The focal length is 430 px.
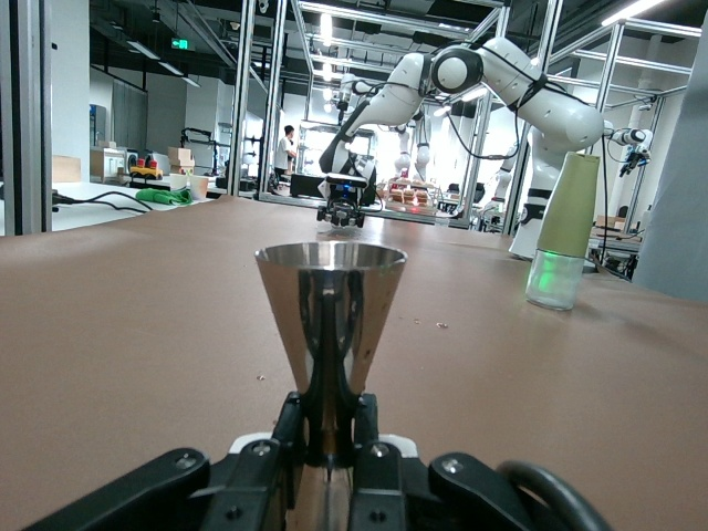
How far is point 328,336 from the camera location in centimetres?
11.6

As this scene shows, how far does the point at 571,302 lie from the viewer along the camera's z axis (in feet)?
2.13

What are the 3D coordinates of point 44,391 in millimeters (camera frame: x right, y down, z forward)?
(-190, 73, 258)

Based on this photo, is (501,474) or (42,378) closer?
(501,474)

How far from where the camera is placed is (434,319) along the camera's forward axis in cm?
51.6

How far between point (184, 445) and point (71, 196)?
1.29 m

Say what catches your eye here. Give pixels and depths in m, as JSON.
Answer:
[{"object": "cup", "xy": [330, 321], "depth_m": 0.115}]

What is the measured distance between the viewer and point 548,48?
66.09 inches

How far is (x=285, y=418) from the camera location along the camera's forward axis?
0.14m

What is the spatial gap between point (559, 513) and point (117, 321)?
1.255 feet

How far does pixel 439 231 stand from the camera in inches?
60.76

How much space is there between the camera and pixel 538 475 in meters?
0.11

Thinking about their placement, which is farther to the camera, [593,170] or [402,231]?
[402,231]

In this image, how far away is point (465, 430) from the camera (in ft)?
0.92

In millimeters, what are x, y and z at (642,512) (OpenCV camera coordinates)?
(151, 129, 226)

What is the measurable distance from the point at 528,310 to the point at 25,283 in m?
0.61

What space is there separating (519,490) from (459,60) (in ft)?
3.52

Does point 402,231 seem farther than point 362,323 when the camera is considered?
Yes
